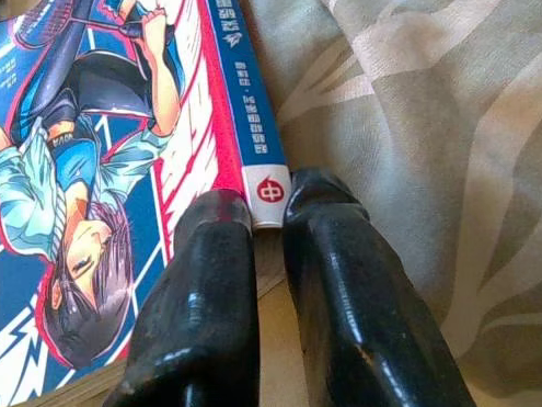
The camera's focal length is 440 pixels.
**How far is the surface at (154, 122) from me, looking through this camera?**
6.5 inches

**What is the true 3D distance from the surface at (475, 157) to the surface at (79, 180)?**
5.9 inches

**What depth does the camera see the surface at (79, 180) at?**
7.2 inches

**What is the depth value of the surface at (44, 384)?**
6.3 inches

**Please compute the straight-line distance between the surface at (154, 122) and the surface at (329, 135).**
3.0 inches

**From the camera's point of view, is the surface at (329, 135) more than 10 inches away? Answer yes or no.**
No

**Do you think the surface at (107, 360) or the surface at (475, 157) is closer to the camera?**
The surface at (475, 157)

